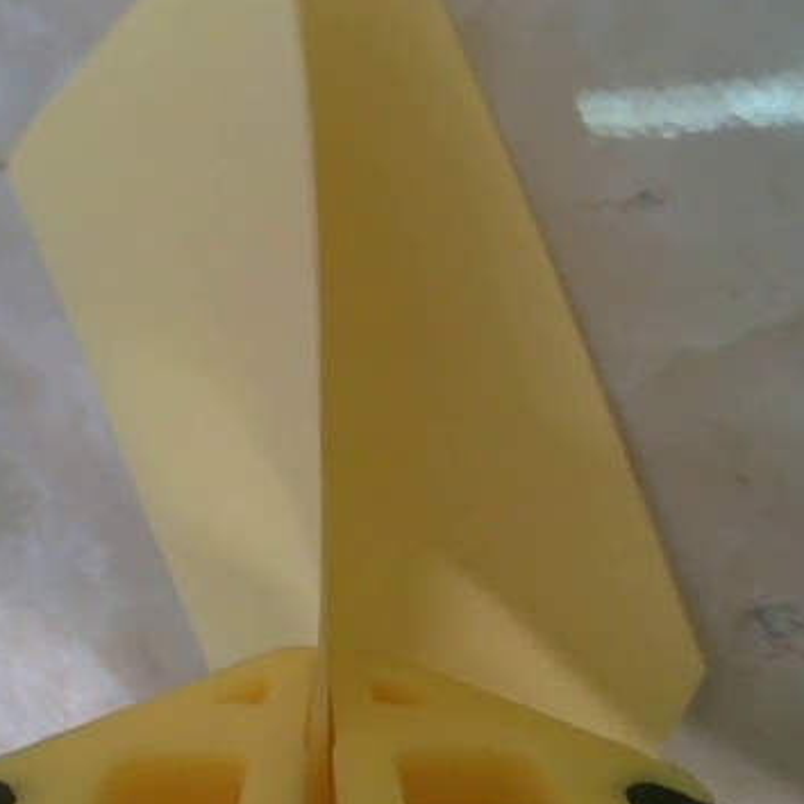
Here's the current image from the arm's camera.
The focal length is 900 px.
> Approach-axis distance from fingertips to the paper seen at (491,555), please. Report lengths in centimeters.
1.3 centimeters
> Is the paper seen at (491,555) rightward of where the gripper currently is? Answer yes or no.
yes
